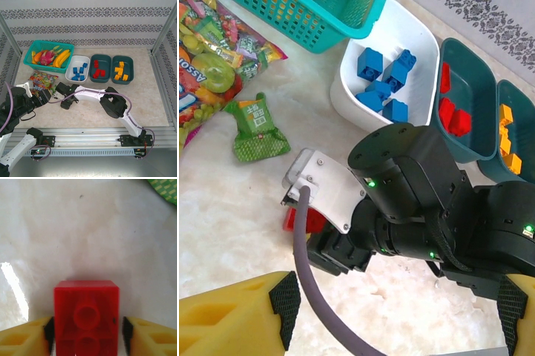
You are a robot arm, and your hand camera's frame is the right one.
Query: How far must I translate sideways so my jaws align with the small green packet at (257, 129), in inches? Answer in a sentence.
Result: The left/right gap between the gripper fingers and the small green packet at (257, 129) measures 6.7 in to the left.
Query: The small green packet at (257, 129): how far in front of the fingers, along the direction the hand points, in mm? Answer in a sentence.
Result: Along the gripper's pointing direction, the small green packet at (257, 129) lies ahead of the fingertips by 271 mm.
